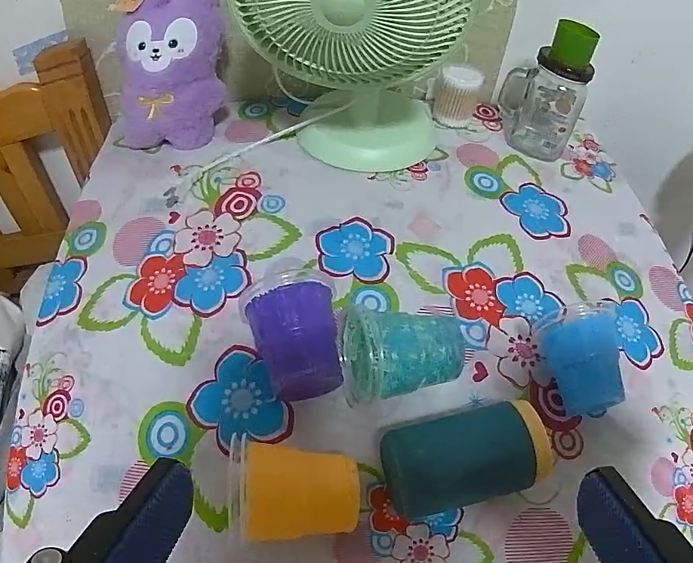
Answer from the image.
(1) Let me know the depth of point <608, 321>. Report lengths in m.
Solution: around 0.329 m
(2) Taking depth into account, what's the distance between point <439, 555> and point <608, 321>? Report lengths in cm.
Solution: around 22.5 cm
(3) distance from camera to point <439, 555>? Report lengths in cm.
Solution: around 27.8 cm
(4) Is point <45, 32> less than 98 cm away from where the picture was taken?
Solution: yes
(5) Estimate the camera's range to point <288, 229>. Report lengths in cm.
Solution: around 46.0 cm
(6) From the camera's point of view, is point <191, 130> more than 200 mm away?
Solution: yes
